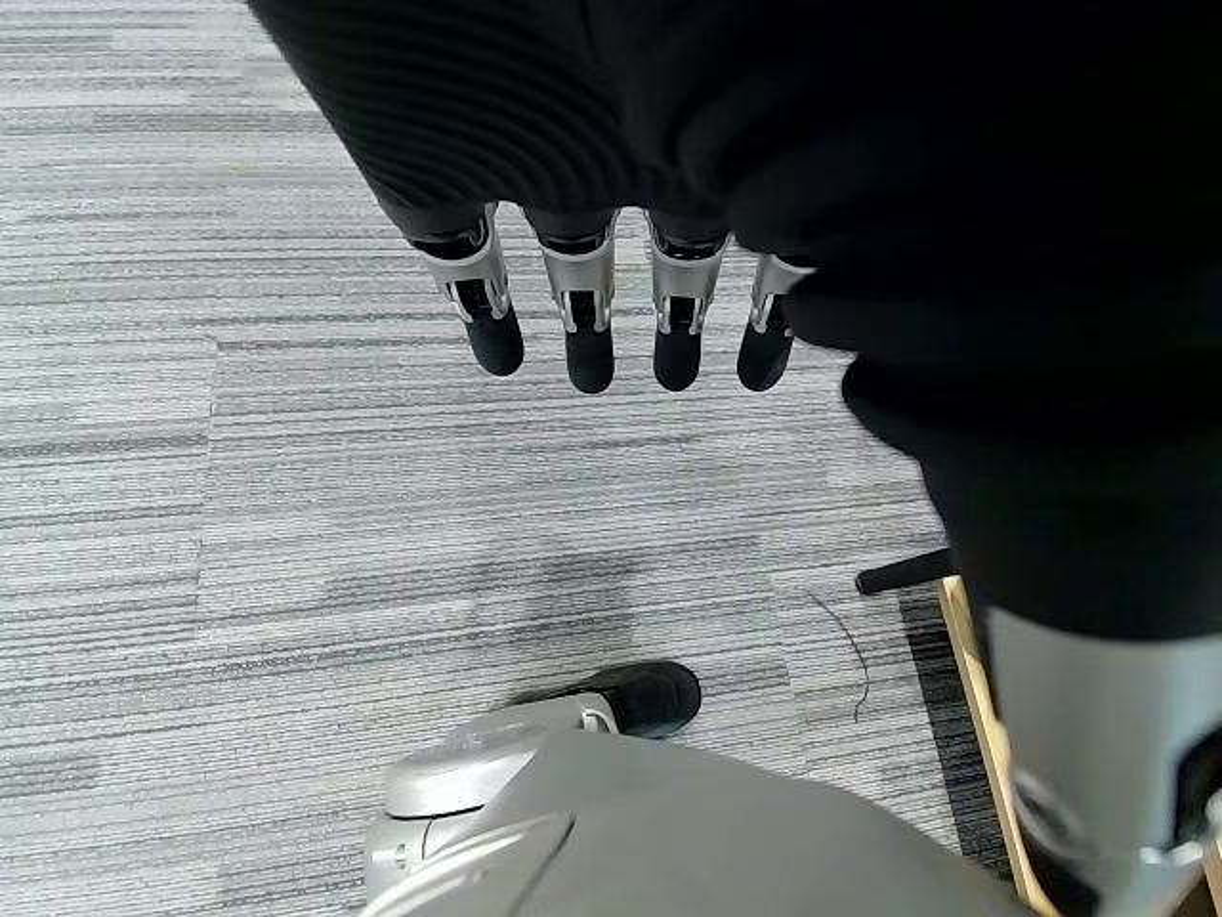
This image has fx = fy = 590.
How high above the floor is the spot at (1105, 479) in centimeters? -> about 56.3cm
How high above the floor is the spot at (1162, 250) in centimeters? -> about 57.7cm
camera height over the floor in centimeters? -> about 61.0cm
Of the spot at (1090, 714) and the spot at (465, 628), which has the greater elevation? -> the spot at (1090, 714)
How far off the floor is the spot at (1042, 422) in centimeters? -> about 56.3cm
